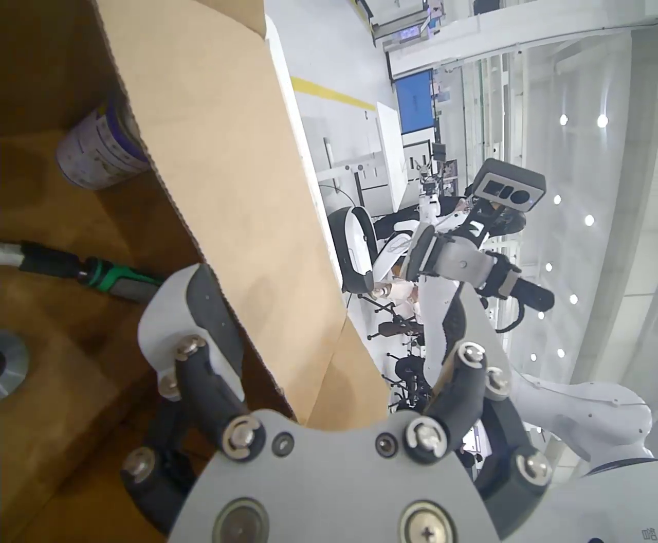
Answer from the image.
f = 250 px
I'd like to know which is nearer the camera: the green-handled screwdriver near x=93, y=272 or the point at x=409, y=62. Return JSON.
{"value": "green-handled screwdriver near x=93, y=272"}
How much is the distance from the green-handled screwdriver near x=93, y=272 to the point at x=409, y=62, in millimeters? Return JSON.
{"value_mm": 6725}
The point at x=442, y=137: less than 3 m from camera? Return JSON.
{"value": false}
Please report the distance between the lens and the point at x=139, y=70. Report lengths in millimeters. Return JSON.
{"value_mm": 76}
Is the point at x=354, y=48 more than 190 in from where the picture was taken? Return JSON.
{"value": false}
